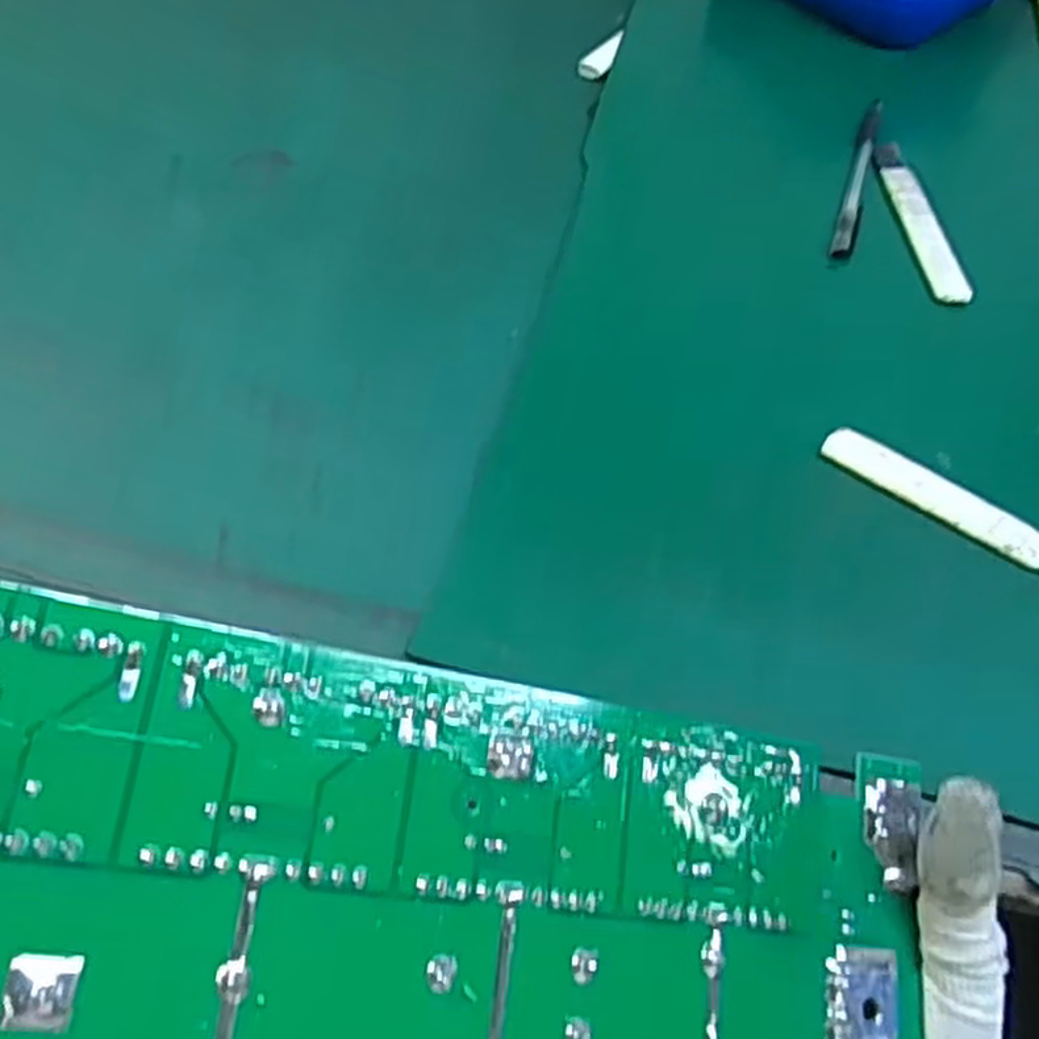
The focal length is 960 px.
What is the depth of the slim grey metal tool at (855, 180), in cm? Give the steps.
Opposite edges: (874, 101), (838, 260)
True size across the line of sight ≈ 10.2 cm
Size in the image = √((874 − 838)² + (260 − 101)²) = 163 px
Depth = focal length × true size / size in the image = 960 × 10.2 / 163 = 60.1 cm
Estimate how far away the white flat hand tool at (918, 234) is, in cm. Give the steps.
Opposite edges: (881, 145), (959, 306)
True size across the line of sight ≈ 10.7 cm
Size in the image = √((959 − 881)² + (306 − 145)²) = 179 px
Depth = focal length × true size / size in the image = 960 × 10.7 / 179 = 57.4 cm
